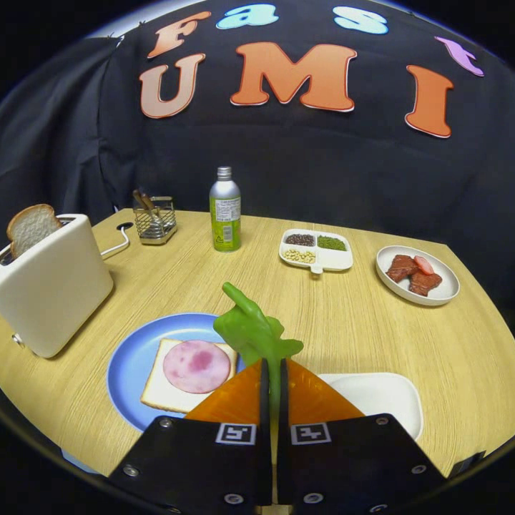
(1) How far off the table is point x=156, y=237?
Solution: It's 2.4 cm up.
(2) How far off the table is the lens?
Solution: It's 27.0 cm up.
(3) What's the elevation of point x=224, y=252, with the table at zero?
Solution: It's 0.0 cm up.
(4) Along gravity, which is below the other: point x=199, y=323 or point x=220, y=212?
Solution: It's point x=199, y=323.
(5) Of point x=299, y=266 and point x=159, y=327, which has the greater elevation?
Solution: It's point x=159, y=327.
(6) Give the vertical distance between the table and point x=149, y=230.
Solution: Its height is 3.9 cm.
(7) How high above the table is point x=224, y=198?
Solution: It's 13.5 cm up.
